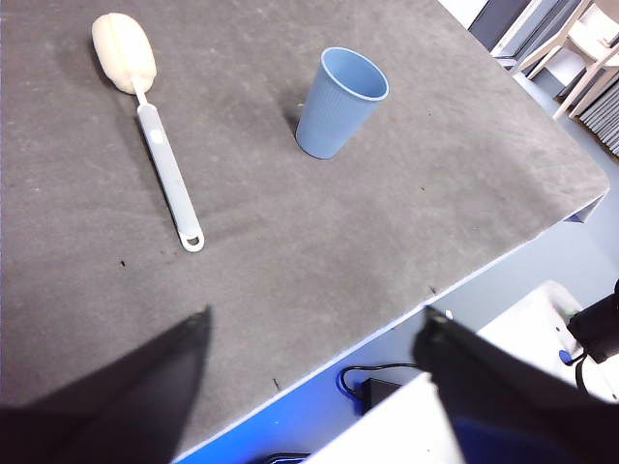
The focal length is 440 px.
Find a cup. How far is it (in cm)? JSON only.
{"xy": [360, 76], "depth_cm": 51.2}
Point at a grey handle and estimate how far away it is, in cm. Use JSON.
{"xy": [188, 226], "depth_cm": 39.2}
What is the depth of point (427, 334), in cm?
12.7
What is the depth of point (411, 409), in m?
0.39
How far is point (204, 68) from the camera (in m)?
0.55
